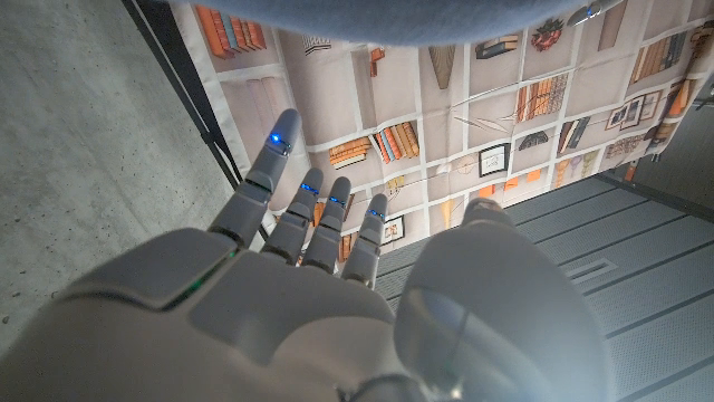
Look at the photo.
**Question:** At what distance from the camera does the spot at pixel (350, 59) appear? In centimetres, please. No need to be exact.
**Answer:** Approx. 62 centimetres

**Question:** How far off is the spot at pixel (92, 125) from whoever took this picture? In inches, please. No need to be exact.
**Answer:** Approx. 20 inches

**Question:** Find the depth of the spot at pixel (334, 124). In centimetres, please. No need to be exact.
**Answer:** Approx. 68 centimetres

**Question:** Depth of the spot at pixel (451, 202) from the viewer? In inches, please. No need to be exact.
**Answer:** Approx. 35 inches

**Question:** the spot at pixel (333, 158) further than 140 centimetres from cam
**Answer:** No

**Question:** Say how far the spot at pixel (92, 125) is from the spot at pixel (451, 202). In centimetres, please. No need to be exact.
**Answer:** Approx. 98 centimetres

